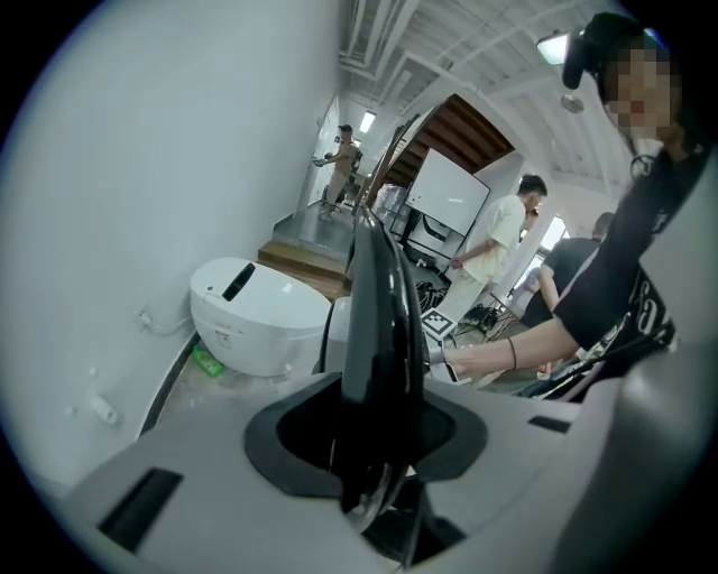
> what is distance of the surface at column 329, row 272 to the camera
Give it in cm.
179.4cm
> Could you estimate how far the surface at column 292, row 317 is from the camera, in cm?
69.7cm
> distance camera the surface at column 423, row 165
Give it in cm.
196.2cm
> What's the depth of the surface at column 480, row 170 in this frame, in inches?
91.6in
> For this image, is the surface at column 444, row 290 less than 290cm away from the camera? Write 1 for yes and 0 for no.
1
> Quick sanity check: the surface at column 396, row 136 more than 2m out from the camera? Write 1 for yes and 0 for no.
1
